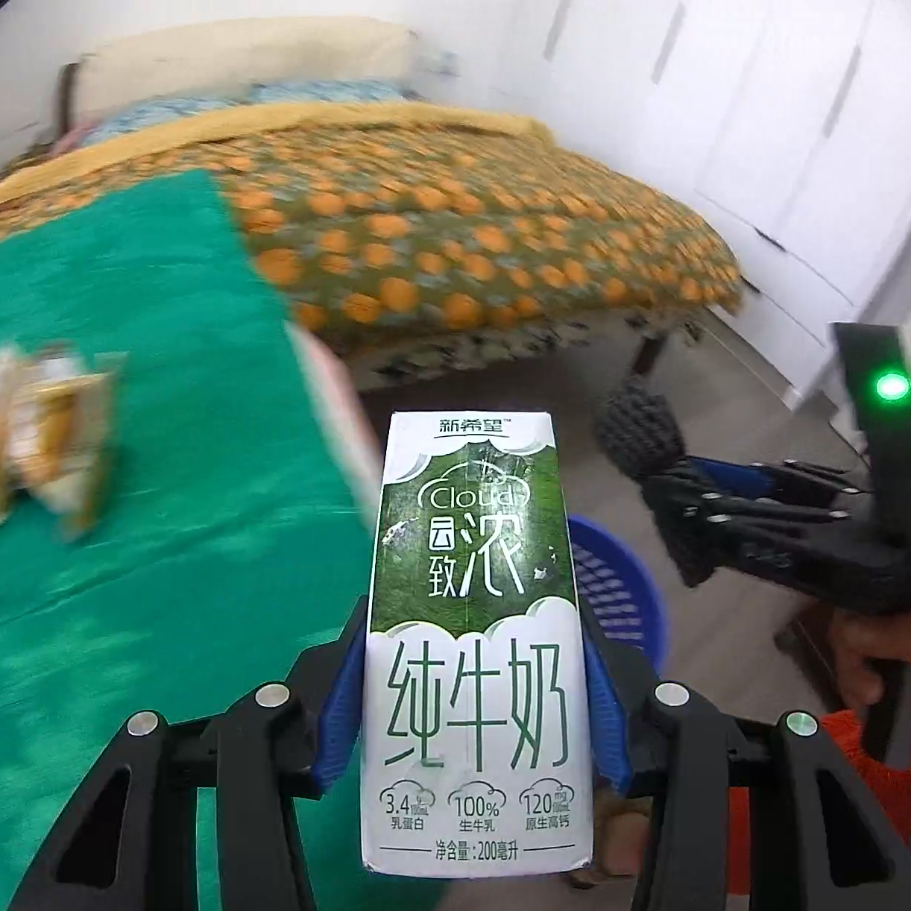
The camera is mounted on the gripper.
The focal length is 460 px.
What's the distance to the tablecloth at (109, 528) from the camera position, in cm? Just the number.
16
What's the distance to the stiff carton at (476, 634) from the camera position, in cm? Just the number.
10
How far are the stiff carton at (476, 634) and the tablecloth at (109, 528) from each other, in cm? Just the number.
18
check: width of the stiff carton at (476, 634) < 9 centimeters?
Yes
